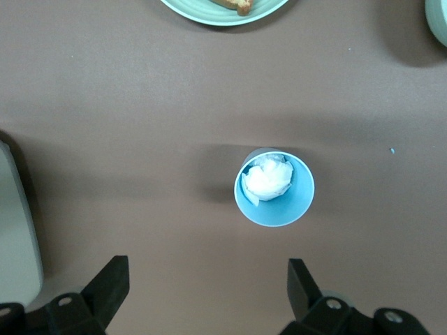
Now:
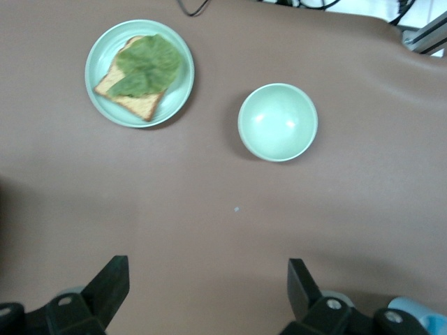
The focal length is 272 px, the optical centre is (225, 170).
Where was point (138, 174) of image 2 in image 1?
[232, 110]
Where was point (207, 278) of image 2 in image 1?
[344, 251]
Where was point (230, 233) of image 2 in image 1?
[380, 188]
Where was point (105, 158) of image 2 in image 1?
[176, 89]
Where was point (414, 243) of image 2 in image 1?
out of view
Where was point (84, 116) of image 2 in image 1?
[130, 18]
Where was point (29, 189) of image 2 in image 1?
[67, 152]
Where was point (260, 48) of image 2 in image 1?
out of view
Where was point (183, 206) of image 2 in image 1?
[307, 155]
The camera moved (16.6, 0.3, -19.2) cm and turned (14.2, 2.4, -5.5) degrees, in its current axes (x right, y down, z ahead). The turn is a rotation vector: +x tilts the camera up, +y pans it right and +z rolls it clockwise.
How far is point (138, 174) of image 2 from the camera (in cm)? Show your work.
Match in image 1: (232, 110)
Lens distortion: small
Corrected for the turn = (232, 110) rotated by (-14.2, -2.4, 5.5) degrees = (223, 179)
Parallax in x = 223 - 138 = 85 px
Pixels from centre = 223 - 225 = -2 px
Depth = (focal length · move right - pixels from centre · move ahead) / parallax = (272 · 16.6 - (-2) · (-19.2)) / 85 = (4515.2 - 38.4) / 85 = 4476.8 / 85 = 52.7 cm
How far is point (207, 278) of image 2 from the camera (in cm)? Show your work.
Match in image 1: (344, 251)
Lens distortion: small
Corrected for the turn = (344, 251) rotated by (-14.2, -2.4, 5.5) degrees = (331, 342)
Parallax in x = 331 - 207 = 124 px
Pixels from centre = 331 - 225 = 106 px
Depth = (focal length · move right - pixels from centre · move ahead) / parallax = (272 · 16.6 - 106 · (-19.2)) / 124 = (4515.2 - (-2035.2)) / 124 = 6550.4 / 124 = 52.8 cm
